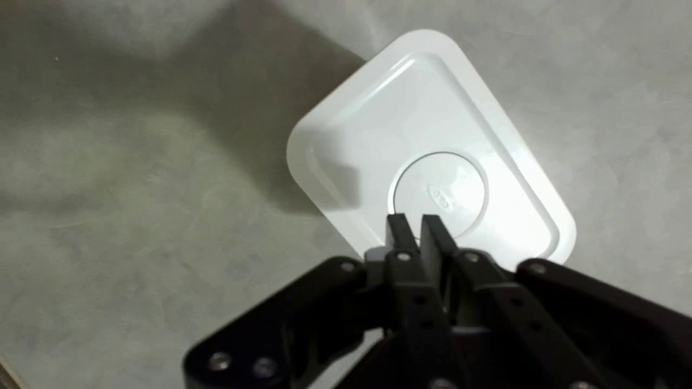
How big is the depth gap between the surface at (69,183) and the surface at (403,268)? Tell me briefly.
Estimated 221 millimetres.
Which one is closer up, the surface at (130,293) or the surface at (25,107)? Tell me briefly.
Should be the surface at (25,107).
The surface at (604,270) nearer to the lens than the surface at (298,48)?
No
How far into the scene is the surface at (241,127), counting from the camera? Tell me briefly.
Looks like 346 millimetres.
